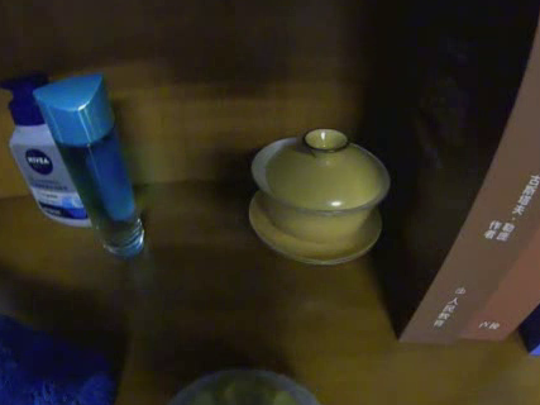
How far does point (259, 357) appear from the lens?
20.5 cm

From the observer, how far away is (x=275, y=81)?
10.47 inches

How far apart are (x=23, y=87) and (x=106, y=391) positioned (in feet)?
0.67

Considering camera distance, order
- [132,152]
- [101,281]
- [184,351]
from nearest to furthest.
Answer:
[184,351] → [101,281] → [132,152]

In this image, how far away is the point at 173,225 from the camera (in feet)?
0.94

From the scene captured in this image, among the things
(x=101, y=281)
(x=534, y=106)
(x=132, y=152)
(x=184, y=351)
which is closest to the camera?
(x=534, y=106)

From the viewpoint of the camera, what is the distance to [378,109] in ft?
0.92

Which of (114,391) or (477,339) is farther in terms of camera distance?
(477,339)

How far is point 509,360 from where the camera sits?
20.2 cm

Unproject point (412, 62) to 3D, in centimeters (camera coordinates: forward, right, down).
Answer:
(21.7, 8.1, -9.6)

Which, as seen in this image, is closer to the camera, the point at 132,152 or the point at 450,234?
the point at 450,234

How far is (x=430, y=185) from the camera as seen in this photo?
0.628ft

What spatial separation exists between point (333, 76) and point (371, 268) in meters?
0.15

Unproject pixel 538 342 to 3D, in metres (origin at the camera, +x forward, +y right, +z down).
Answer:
(0.198, 0.164, 0.084)

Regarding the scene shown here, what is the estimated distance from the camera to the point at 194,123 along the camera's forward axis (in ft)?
0.94

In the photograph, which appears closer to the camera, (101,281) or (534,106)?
(534,106)

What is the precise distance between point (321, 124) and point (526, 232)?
0.567ft

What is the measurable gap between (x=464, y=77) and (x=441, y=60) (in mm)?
30

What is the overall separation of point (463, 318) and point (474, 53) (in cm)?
14.8

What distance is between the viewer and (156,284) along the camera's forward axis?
244 mm

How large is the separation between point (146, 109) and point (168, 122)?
0.02m

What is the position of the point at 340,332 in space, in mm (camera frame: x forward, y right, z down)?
(219, 41, 82)

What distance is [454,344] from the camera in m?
0.21
